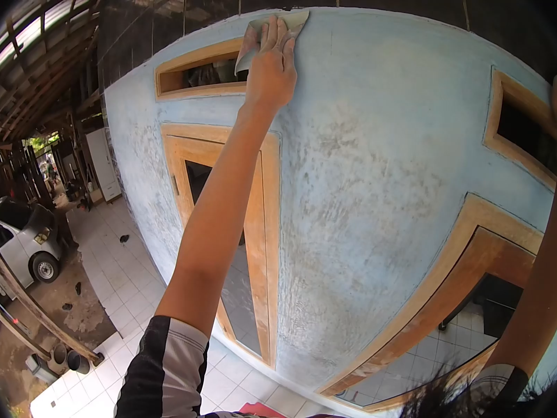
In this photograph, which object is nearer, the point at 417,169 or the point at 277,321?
the point at 417,169

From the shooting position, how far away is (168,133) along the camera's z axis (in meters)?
0.594

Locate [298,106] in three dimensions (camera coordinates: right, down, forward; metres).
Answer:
(0.035, -0.172, 0.332)

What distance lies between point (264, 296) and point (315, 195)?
18.80 inches

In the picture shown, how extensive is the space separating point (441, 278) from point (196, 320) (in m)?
0.421

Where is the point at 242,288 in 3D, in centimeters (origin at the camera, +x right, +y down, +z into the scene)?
(-14.6, 32.3, 82.6)

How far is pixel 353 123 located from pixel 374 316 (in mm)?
441

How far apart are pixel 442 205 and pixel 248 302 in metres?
0.818

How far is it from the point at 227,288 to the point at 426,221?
0.874 meters

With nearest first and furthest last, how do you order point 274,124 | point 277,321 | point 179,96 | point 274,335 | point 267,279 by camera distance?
point 274,124 → point 179,96 → point 267,279 → point 277,321 → point 274,335

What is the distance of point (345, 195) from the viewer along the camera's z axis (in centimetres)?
36.1

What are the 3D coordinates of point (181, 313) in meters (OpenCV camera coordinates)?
(-0.115, 0.124, 0.214)

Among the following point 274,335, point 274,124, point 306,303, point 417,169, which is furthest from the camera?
point 274,335

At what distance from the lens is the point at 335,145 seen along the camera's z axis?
327mm

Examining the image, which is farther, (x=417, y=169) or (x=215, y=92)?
(x=215, y=92)

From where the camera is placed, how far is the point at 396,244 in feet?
1.107

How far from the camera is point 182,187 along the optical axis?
686mm

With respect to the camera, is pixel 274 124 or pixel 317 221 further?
pixel 317 221

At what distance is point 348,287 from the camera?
1.495 ft

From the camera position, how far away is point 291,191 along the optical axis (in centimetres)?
42.4

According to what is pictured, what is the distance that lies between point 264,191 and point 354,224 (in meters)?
0.208

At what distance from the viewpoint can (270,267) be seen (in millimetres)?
608

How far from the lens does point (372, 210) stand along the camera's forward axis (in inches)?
13.45
